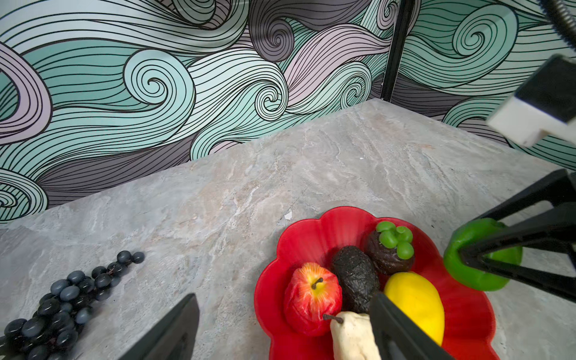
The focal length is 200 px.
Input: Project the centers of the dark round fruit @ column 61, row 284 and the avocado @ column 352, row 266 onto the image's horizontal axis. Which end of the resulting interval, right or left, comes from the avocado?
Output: Right
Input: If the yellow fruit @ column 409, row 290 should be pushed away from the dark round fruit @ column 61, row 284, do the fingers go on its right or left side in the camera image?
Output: Left
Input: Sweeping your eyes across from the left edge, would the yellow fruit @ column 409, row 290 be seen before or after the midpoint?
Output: After
